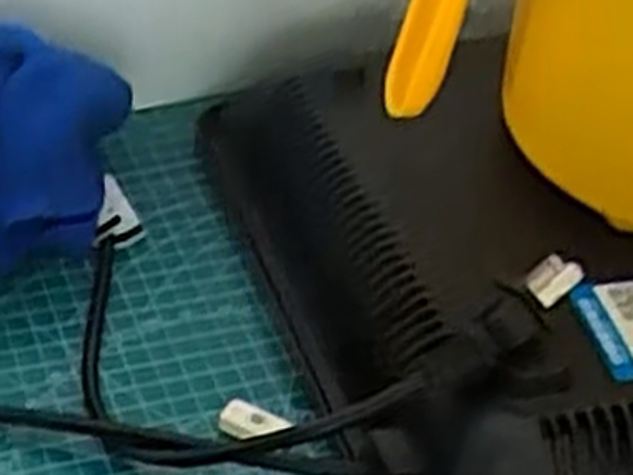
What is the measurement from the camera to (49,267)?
1.618 feet

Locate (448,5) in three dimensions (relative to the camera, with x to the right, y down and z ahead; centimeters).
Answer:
(4.4, -7.8, 44.4)

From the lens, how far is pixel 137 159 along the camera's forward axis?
0.568 meters

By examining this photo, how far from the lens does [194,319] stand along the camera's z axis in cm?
49.0

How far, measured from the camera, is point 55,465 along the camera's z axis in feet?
1.374

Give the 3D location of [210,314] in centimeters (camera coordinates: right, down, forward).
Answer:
(-4.2, 3.0, 49.3)

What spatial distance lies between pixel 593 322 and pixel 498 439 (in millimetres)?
59

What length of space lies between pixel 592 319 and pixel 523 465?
0.061m

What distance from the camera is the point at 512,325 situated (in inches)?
15.69

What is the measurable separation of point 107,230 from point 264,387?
0.100 meters

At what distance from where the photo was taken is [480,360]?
15.79 inches

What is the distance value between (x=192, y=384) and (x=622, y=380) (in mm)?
151

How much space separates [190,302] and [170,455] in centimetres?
9.5

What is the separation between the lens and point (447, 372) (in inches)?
15.86

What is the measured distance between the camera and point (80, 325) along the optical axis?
47.8cm

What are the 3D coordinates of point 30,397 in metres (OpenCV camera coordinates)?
(-0.105, 0.059, 0.445)

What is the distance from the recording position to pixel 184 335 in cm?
48.4
